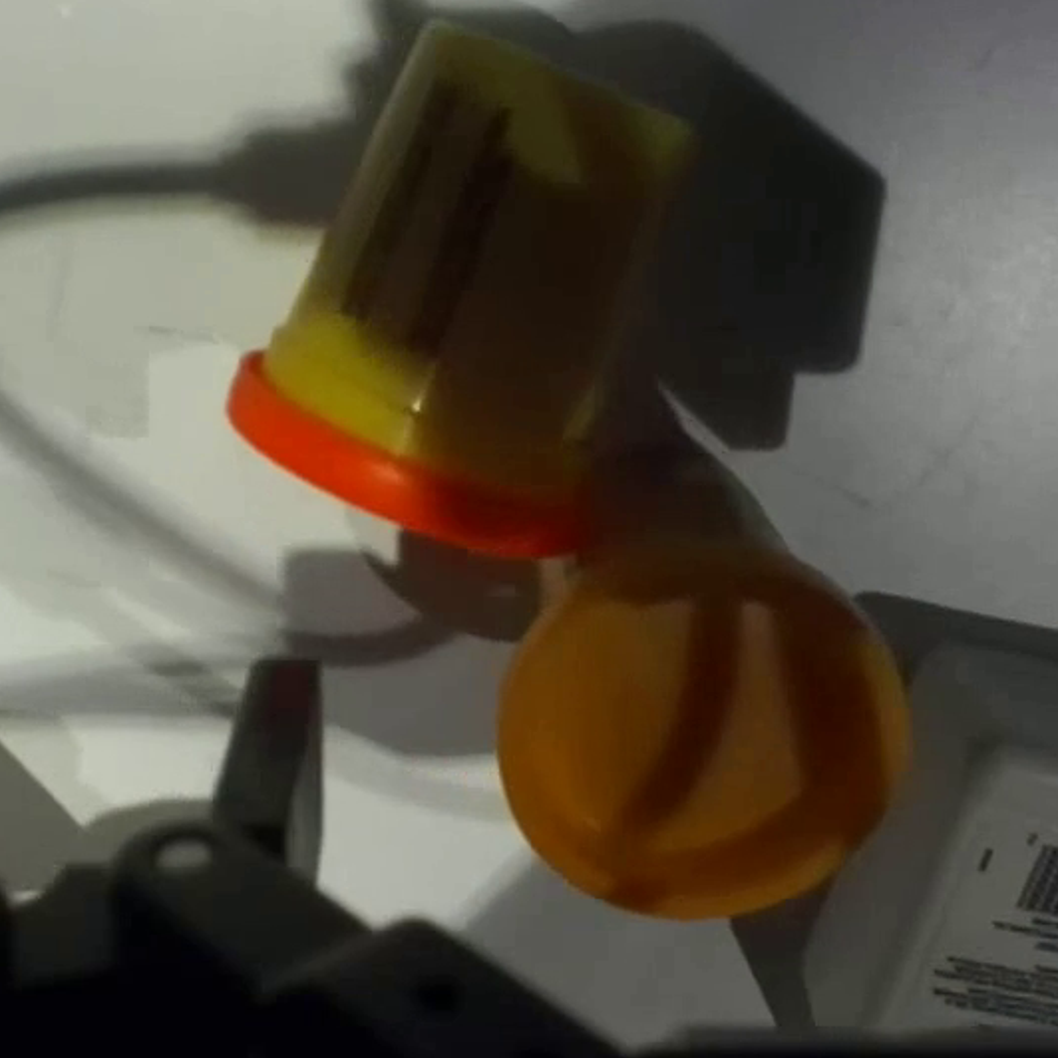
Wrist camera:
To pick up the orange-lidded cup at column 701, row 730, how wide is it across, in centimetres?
5.3 cm
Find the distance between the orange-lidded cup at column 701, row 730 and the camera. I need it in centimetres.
18.7 cm
